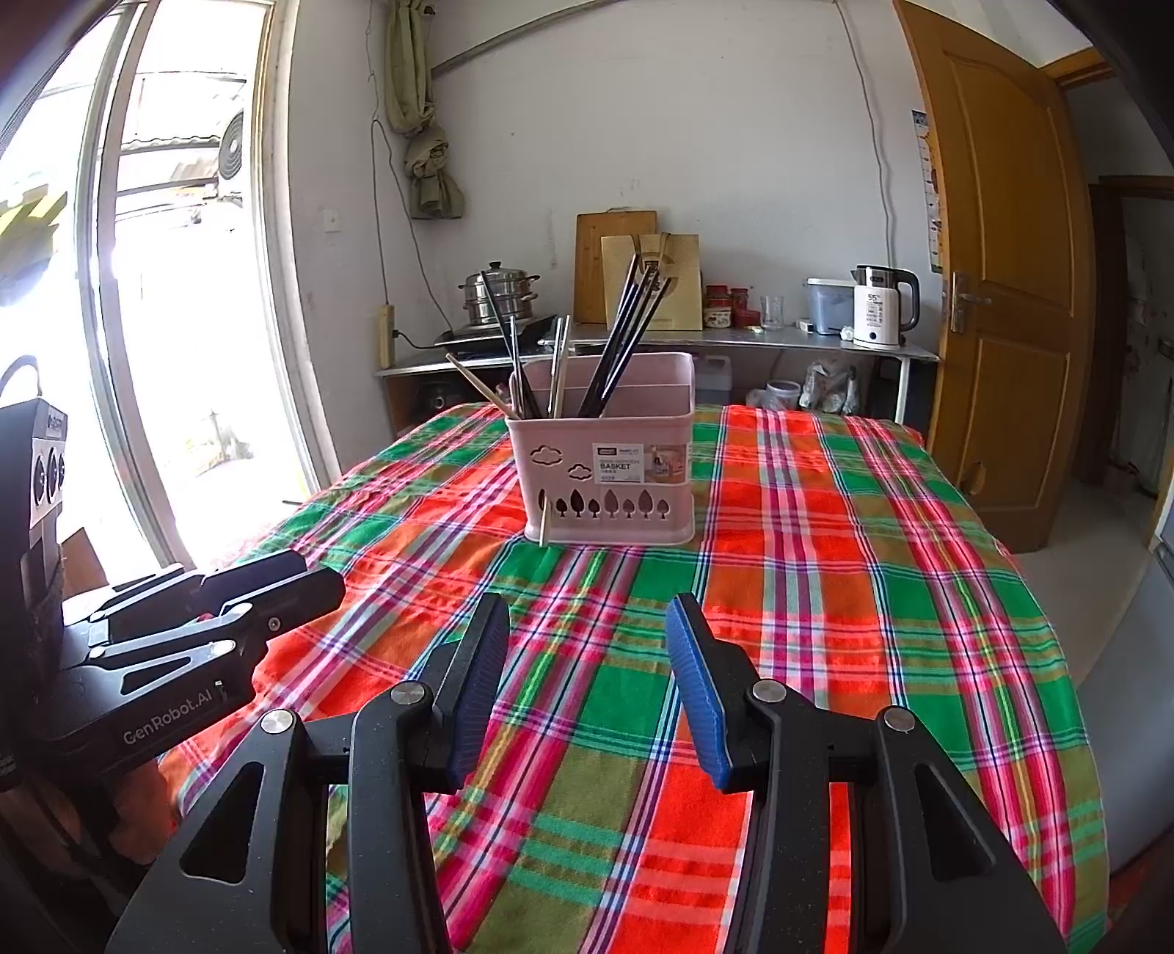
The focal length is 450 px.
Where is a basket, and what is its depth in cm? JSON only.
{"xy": [608, 470], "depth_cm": 35.0}
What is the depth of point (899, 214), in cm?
111.6
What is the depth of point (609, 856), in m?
0.15
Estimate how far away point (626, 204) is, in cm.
144.1
